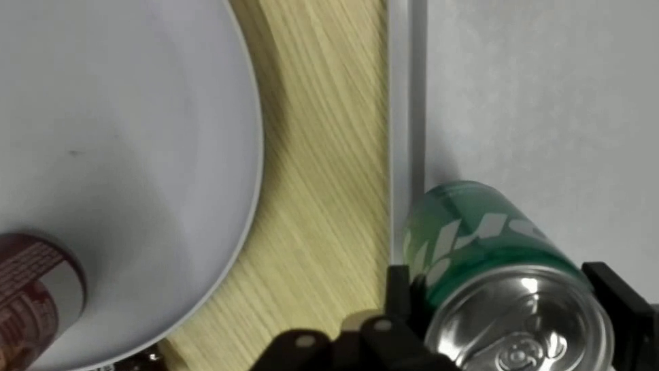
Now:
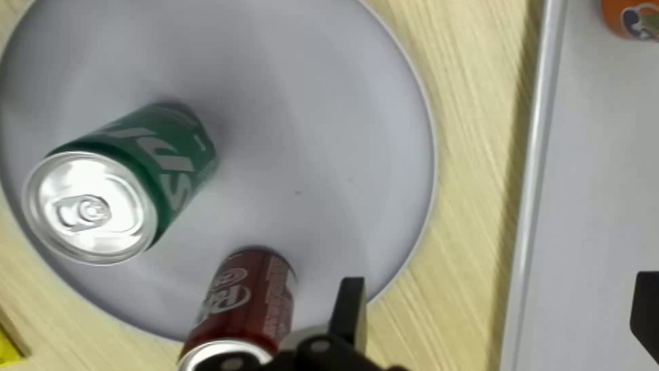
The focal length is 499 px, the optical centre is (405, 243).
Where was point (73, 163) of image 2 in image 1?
out of view
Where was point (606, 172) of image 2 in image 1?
[522, 118]
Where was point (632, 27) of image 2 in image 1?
out of view
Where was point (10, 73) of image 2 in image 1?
out of view
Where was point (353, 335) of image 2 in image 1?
on the gripper
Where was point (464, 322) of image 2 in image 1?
hidden
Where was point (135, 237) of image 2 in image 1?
out of view
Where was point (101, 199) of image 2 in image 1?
out of view
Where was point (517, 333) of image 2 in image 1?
hidden
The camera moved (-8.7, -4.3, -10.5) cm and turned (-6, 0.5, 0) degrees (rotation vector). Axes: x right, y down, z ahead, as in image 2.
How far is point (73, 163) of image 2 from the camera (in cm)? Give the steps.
Same point in image 1: out of view, so can't triangulate
Estimated depth: about 21.3 cm
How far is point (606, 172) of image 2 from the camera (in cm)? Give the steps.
Same point in image 1: (522, 118)
Lens distortion: small
Corrected for the turn = (522, 118) rotated by (6, -0.5, 0) degrees = (521, 61)
Shift in y = 61 - 172 = -111 px
Pixels from centre = 61 - 243 = -182 px
Depth = (focal length * move down - pixels from centre * move ahead) / shift = (499 * (-4.3) - (-182) * (-10.5)) / (-111) = (-2145.7 - 1911) / (-111) = -4056.7 / (-111) = 36.5 cm
